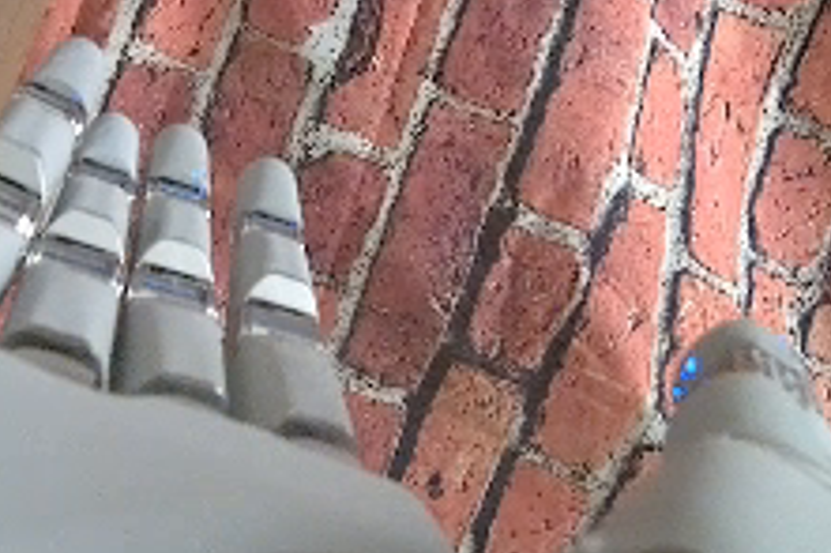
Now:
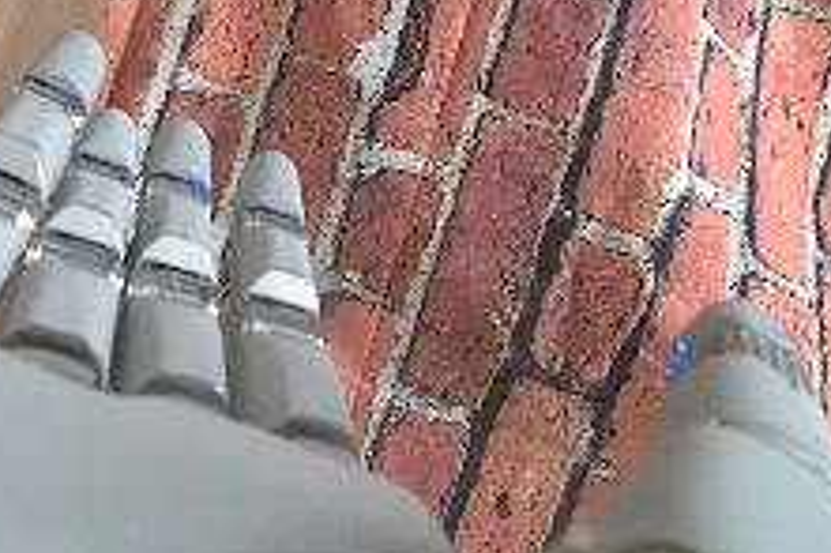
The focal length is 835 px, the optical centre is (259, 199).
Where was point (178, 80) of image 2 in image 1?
[130, 52]
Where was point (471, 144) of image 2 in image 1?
[418, 130]
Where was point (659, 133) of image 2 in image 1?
[602, 129]
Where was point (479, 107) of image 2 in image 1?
[428, 94]
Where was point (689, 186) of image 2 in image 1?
[628, 182]
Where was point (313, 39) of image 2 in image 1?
[267, 17]
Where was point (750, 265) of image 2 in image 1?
[683, 261]
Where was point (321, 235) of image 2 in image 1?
hidden
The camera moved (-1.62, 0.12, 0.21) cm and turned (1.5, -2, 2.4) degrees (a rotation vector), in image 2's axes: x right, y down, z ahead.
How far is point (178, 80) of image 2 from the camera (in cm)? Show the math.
In image 1: (130, 52)
Lens distortion: small, but non-square pixels can throw off triangulation
Estimated depth ≈ 58.4 cm
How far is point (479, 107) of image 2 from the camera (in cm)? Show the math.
In image 1: (428, 94)
Lens distortion: small
Corrected for the turn = (428, 94) rotated by (-1.5, 2, -2.4) degrees = (454, 108)
Parallax in x = 454 − 479 = -25 px
Pixels from centre = 454 − 259 = 195 px
Depth = (focal length × move right − pixels from centre × move ahead) / parallax = (835 × (-1.62) − 195 × 0.21) / (-25) = (-1352.7 − 40.95) / (-25) = -1393.65 / (-25) = 55.7 cm
